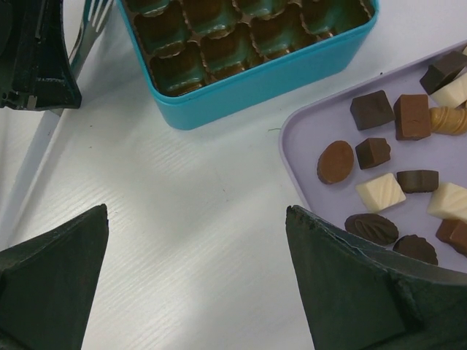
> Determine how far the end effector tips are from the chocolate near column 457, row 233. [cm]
20.6 centimetres.
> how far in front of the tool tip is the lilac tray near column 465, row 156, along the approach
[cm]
9.1 centimetres forward.
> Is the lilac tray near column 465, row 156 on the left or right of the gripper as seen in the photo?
Right.
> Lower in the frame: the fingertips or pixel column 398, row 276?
Pixel column 398, row 276.
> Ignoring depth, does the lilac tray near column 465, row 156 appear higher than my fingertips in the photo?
Yes.
